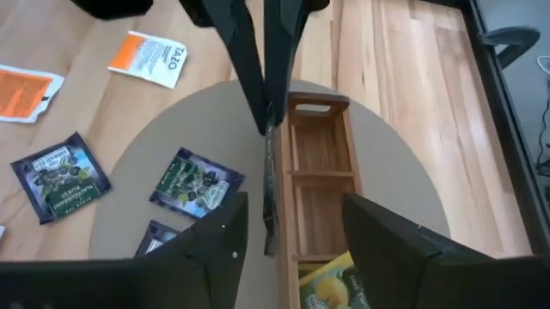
gap fingertips the wooden tray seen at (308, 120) ... 8.5in
gap fingertips the dark Blackcurrant Burst tea packet seen at (60, 174) ... 10.7in
